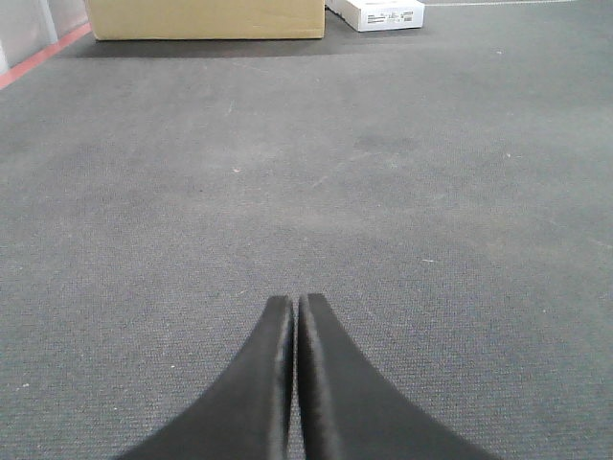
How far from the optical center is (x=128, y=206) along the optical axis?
427 mm

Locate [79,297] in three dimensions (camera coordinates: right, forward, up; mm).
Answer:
(-149, 329, -61)

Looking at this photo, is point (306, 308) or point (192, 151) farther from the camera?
point (192, 151)

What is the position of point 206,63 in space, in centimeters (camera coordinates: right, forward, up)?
(-15.4, 81.9, 25.0)

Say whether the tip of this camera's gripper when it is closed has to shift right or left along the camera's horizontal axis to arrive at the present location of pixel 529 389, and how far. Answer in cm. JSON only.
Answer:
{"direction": "right", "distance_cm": 12.8}

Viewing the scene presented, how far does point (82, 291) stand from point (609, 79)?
753 mm

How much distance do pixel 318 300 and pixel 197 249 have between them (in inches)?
10.83

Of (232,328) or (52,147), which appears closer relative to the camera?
(232,328)

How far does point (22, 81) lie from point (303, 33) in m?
0.505

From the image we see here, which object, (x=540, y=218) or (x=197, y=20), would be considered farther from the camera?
(x=197, y=20)

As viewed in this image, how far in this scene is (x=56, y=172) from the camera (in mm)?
487

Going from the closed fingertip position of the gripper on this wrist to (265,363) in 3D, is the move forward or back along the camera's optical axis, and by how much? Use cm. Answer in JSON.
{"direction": "back", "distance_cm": 3.7}

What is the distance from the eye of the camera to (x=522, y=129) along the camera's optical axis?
550 mm

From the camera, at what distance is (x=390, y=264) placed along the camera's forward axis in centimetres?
35.2

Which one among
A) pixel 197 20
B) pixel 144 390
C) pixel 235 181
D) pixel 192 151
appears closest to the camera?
pixel 144 390

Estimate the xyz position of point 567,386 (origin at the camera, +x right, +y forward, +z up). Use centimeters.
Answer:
(15.0, 26.2, -9.8)

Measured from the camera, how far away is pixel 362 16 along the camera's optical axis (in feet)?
3.215

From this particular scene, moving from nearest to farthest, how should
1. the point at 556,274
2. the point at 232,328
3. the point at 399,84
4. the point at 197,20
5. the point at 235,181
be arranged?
1. the point at 232,328
2. the point at 556,274
3. the point at 235,181
4. the point at 399,84
5. the point at 197,20

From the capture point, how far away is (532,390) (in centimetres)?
26.1

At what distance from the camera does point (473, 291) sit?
0.326 m

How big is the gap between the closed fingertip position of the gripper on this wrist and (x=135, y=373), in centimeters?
19.2

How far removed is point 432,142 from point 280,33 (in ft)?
1.734

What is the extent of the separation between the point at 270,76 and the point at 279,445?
731mm

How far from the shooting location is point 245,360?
0.281 ft

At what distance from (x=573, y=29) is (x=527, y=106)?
1.651ft

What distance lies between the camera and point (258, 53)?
86.8 cm

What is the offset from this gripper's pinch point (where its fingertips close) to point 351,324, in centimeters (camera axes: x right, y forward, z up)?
(3.5, 18.3, -4.4)
